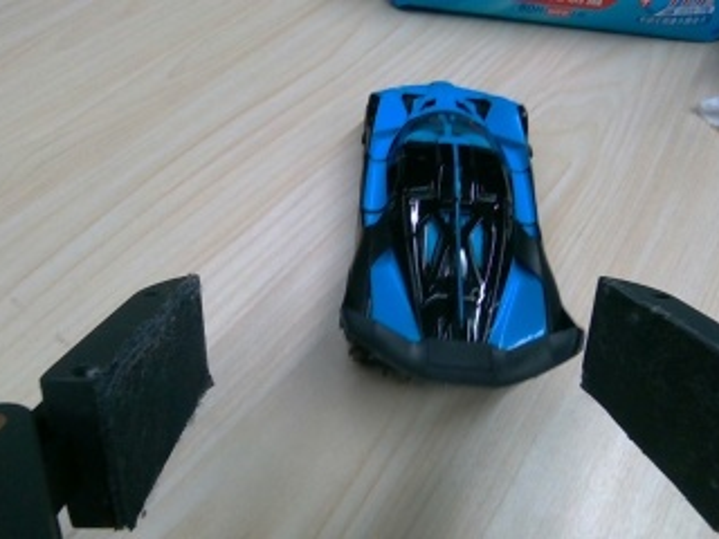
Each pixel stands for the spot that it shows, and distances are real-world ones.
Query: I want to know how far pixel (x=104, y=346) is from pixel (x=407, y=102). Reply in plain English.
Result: That's roughly 171mm.
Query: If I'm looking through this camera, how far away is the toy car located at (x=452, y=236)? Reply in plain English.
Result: Around 157mm.
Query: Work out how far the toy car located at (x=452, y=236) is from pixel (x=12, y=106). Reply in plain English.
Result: Roughly 231mm.
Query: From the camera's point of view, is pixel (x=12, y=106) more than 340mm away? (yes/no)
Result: no
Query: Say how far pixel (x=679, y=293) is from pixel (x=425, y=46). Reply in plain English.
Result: approx 179mm
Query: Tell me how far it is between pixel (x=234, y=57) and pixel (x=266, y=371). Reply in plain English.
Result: roughly 183mm
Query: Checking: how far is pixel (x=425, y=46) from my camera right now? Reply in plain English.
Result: About 270mm.
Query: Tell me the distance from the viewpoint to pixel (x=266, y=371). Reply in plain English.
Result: It's about 164mm away.
